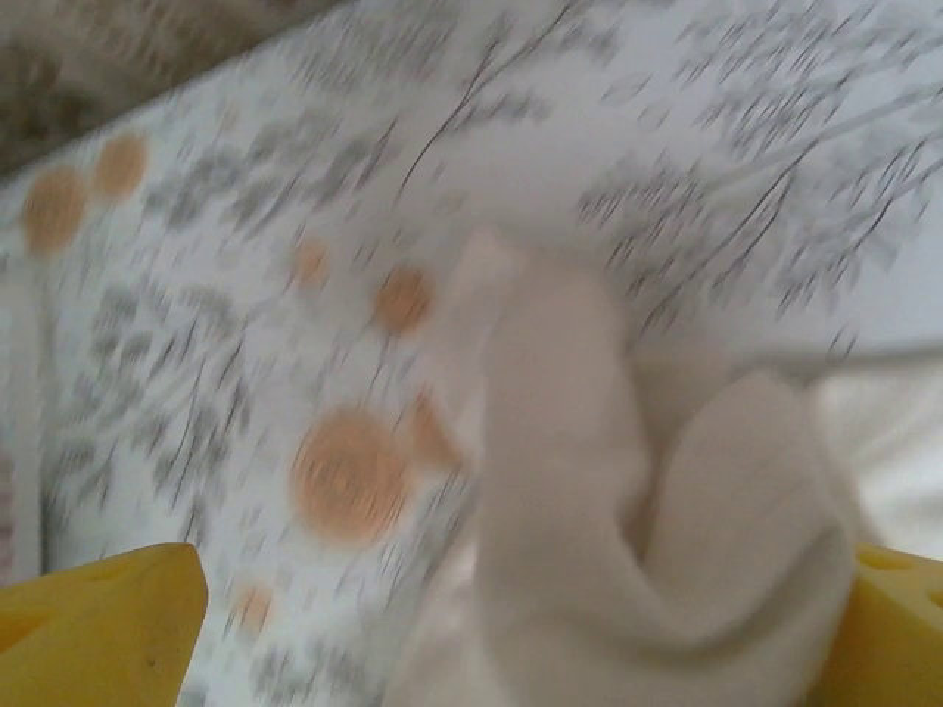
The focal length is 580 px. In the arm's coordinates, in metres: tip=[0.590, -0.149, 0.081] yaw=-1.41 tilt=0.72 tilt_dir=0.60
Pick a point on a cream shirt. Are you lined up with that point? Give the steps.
Cream shirt: at (590, 486)
Going straight down, the gripper lands at: (541, 539)
Gap right in the picture ≈ 0.011 m
Gap up in the picture ≈ 0.011 m
Picture right, in the arm's axes = (cos(yaw), sin(yaw)) = (cos(-1.41), sin(-1.41)) = (0.160, -0.987)
Picture up, in the arm's axes = (-sin(yaw), cos(yaw)) = (0.987, 0.160)
Move = gap right × picture right + gap up × picture up = 0.011 × (0.160, -0.987) + 0.011 × (0.987, 0.160) = (0.013, -0.009) m
Target = tip + move = (0.590, -0.149) + (0.013, -0.009) = (0.603, -0.158) m
Distance to move = √(0.013² + (-0.009)²) = 0.016 m
Lined up (within 0.02 m)? 0.016 < 0.02, so yes
